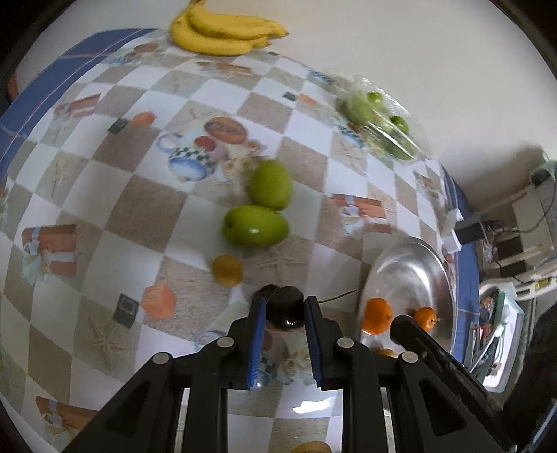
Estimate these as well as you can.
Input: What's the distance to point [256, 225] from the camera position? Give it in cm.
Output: 16.7 cm
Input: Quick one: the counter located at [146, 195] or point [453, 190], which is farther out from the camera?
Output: Point [453, 190]
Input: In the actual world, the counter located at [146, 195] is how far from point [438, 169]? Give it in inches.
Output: 24.3 in
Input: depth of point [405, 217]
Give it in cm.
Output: 30.2 cm
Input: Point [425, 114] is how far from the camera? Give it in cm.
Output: 35.1 cm
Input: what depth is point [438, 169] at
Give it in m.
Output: 0.429 m
